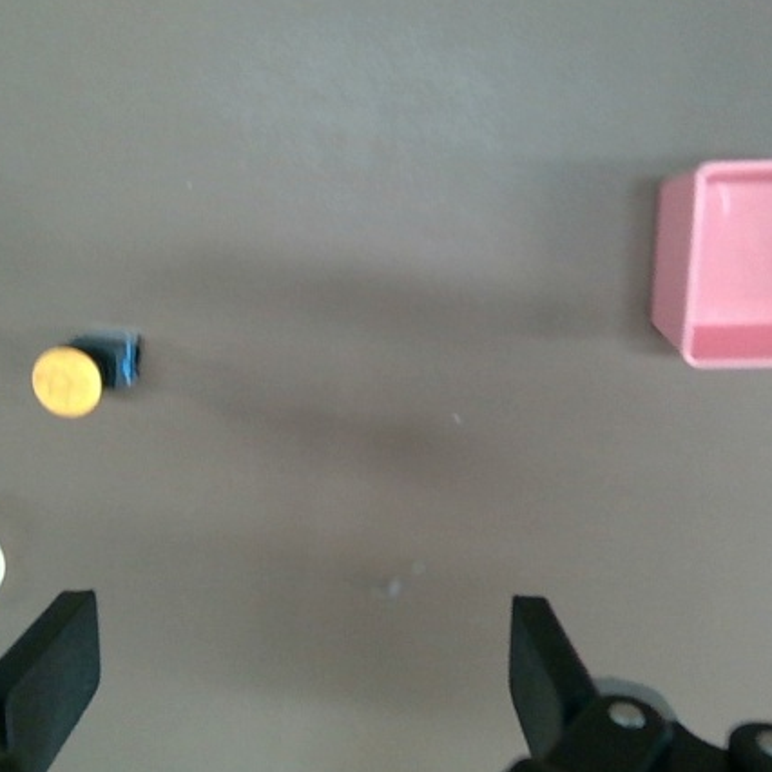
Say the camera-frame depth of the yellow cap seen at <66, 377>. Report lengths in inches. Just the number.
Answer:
15.5
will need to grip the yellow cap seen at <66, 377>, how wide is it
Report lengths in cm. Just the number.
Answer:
3.8
